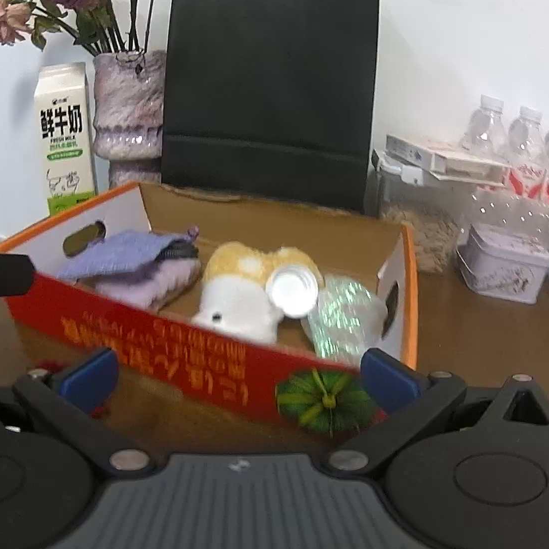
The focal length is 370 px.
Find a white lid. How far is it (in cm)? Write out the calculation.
Pixel: (290, 287)
Opposite edges: (274, 270), (312, 308)
Size in pixels = sqrt((312 - 274)^2 + (308 - 270)^2) = 54 px
Real size ≈ 4.1 cm
Distance = focal length * real size / size in pixels = 370 * 4.1 / 54 = 28.1 cm
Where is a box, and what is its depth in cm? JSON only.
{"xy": [62, 92], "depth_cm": 40.6}
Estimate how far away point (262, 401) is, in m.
0.21
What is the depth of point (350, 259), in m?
0.38
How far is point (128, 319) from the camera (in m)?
0.22
